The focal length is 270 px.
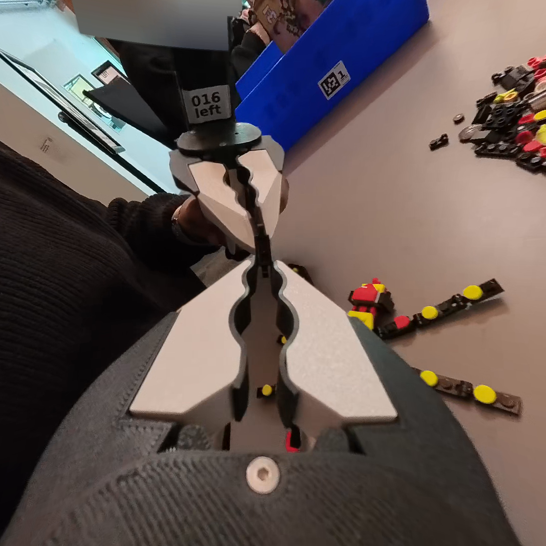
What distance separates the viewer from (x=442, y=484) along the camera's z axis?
2.02 inches

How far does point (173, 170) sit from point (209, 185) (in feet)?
0.13

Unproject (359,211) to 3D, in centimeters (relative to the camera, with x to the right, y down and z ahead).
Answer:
(8.4, -5.8, 27.2)

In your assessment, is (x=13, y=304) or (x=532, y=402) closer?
(x=532, y=402)

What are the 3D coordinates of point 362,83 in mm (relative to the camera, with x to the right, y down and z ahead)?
(130, -277, 422)

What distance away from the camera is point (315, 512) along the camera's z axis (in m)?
0.04

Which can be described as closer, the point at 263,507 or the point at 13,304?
the point at 263,507

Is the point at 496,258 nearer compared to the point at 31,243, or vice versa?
the point at 496,258

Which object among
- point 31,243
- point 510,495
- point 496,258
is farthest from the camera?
point 31,243

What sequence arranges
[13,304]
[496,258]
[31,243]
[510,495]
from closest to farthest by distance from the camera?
[510,495] < [496,258] < [13,304] < [31,243]

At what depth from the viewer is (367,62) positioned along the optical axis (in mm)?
408

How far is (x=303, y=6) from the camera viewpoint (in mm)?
444

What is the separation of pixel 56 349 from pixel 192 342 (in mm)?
190

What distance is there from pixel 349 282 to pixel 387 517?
197 millimetres

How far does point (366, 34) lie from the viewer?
0.39 meters

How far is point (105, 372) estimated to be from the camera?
0.07 m

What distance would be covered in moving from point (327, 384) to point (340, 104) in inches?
18.43

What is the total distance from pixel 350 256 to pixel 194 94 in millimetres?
188

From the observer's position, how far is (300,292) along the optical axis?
0.347 ft

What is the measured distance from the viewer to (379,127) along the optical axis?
32.8 centimetres

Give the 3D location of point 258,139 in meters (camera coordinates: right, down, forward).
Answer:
(-0.013, -0.111, 0.235)

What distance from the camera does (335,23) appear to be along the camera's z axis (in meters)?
0.37

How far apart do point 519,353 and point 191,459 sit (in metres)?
0.16
